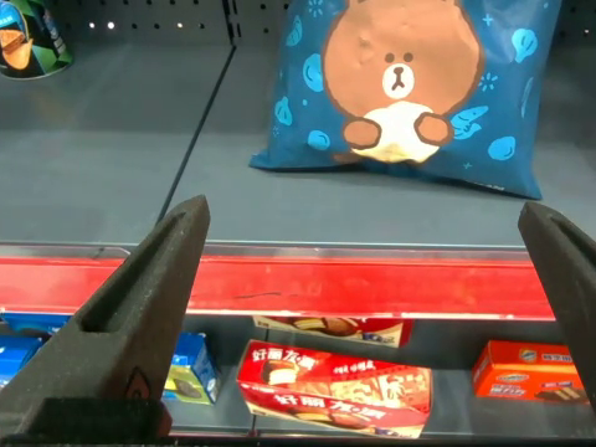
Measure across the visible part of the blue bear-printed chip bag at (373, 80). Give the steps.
Physical size ~ 15.9 cm
Edge pixels: (279, 70), (537, 98)
Apparent size = sqrt((537 - 279)**2 + (98 - 70)**2) = 260 px
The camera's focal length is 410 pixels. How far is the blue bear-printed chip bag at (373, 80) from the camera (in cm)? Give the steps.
Distance = focal length * physical size / apparent size = 410 * 15.9 / 260 = 25.1 cm
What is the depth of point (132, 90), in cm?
39.5
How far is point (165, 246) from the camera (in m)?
0.10
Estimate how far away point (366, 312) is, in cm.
27.7
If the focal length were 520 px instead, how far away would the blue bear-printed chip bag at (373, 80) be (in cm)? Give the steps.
Distance = focal length * physical size / apparent size = 520 * 15.9 / 260 = 31.8 cm
